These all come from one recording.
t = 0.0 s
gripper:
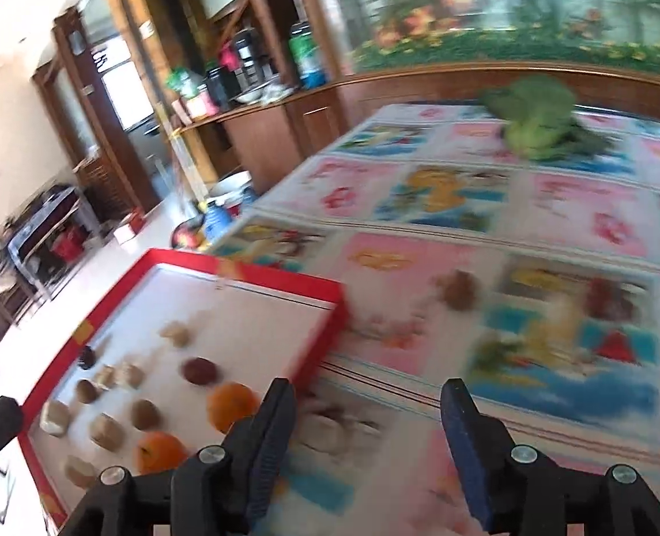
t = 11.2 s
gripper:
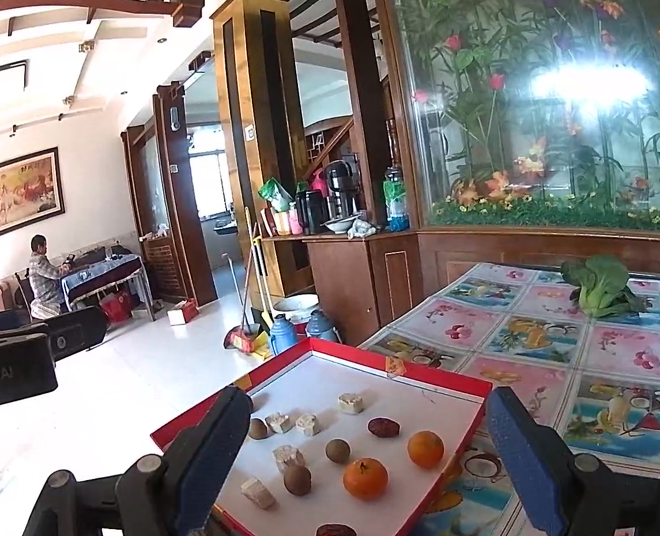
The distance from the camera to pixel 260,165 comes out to 212.9 centimeters.
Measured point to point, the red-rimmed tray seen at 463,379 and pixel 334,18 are 402.4 centimeters apart.
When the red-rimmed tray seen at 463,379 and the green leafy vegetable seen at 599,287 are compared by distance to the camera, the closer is the red-rimmed tray.
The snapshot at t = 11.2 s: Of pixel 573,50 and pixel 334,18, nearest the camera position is pixel 573,50.
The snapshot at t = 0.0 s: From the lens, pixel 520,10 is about 83.9 centimeters away.
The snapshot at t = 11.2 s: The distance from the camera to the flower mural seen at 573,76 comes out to 100.0 centimeters.
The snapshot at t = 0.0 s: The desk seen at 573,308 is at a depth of 18.9 centimeters.
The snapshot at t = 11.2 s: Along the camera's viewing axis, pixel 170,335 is 286.7 centimeters out.
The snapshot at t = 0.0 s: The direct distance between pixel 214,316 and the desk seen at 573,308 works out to 27.2 centimeters.
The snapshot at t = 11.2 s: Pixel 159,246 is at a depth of 390.4 centimeters.
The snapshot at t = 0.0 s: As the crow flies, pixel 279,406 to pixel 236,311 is 19.7 centimeters.
